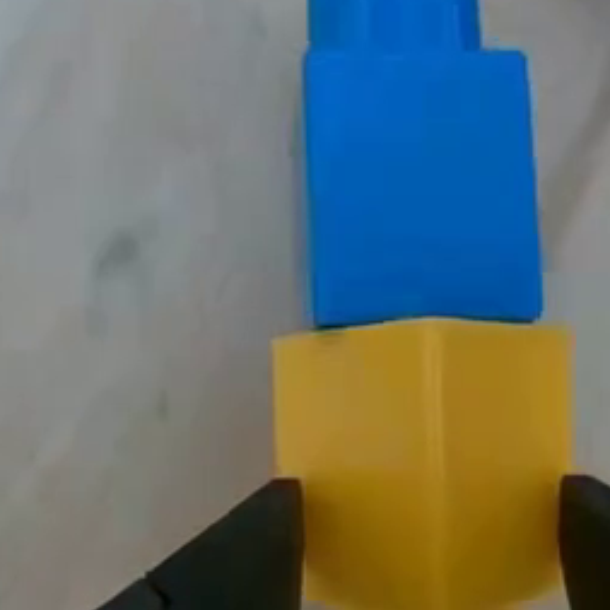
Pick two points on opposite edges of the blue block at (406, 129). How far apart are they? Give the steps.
True size ~ 3.1 cm
Edge pixels: (305, 133), (532, 125)
Apparent size = sqrt((532 - 305)**2 + (133 - 125)**2) = 227 px
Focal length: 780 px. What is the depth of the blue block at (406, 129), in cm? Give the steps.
Distance = focal length * true size / apparent size = 780 * 3.1 / 227 = 10.7 cm
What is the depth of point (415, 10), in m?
0.107
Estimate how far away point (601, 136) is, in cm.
12.6
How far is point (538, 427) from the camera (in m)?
0.104
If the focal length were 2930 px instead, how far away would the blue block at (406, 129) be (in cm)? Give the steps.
Distance = focal length * true size / apparent size = 2930 * 3.1 / 227 = 40.0 cm
